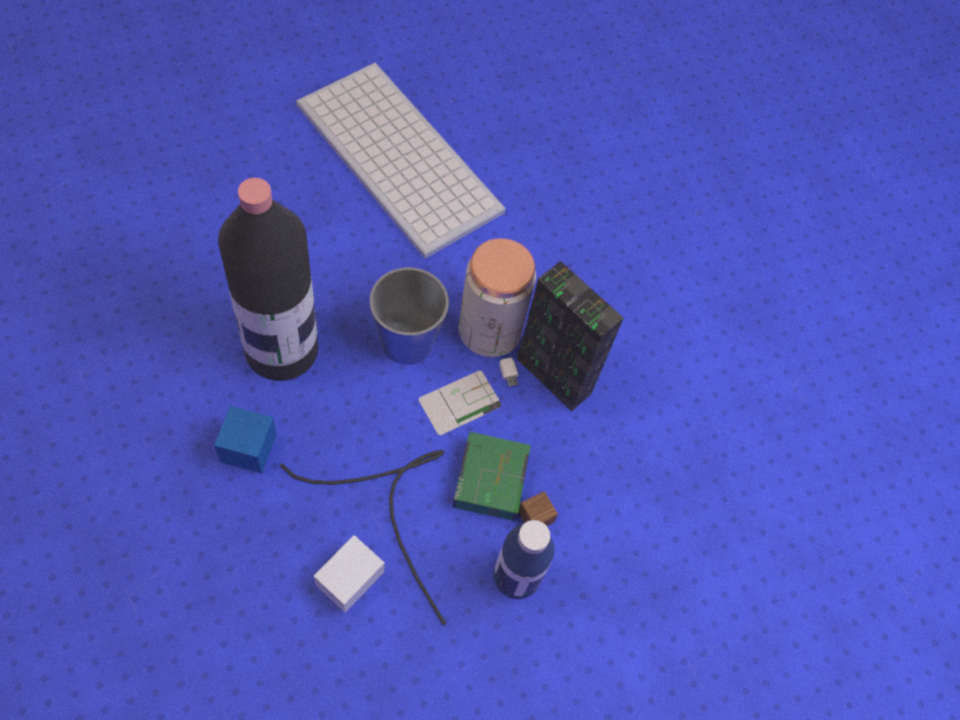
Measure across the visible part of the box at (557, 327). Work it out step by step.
Physical span ≈ 10.8 cm
Opposite edges: (531, 304), (602, 368)
Apparent span = √((602 - 531)² + (368 - 304)²) = 96 px
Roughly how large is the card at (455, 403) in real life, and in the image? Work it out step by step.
Physical span ≈ 8.5 cm
Opposite edges: (428, 417), (491, 387)
Apparent span = √((491 - 428)² + (417 - 387)²) = 70 px
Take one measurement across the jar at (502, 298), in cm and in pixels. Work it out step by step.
Physical span ≈ 7.4 cm
Opposite edges: (464, 291), (529, 304)
Apparent span = √((529 - 464)² + (304 - 291)²) = 66 px
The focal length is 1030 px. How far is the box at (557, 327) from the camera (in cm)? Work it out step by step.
Depth = focal length · physical span / apparent span = 1030 · 10.8 / 96 = 115.9 cm
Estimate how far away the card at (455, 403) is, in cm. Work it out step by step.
Depth = focal length · physical span / apparent span = 1030 · 8.5 / 70 = 125.1 cm
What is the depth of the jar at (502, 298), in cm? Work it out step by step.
Depth = focal length · physical span / apparent span = 1030 · 7.4 / 66 = 115.5 cm
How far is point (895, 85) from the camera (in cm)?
153.0
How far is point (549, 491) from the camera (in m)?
1.18
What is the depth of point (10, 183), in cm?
131.0
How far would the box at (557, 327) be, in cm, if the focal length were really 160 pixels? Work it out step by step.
Depth = focal length · physical span / apparent span = 160 · 10.8 / 96 = 18.0 cm
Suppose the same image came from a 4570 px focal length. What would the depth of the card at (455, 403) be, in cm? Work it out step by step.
Depth = focal length · physical span / apparent span = 4570 · 8.5 / 70 = 554.9 cm
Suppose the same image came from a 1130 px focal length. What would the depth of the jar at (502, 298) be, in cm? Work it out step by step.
Depth = focal length · physical span / apparent span = 1130 · 7.4 / 66 = 126.7 cm
